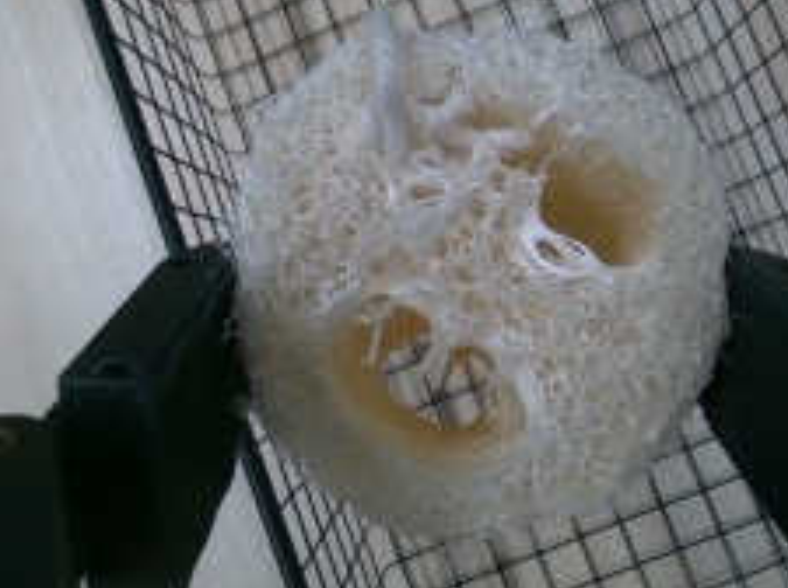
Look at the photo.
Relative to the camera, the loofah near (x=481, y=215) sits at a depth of 8.4 centimeters.
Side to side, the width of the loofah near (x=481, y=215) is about 5.6 centimeters.
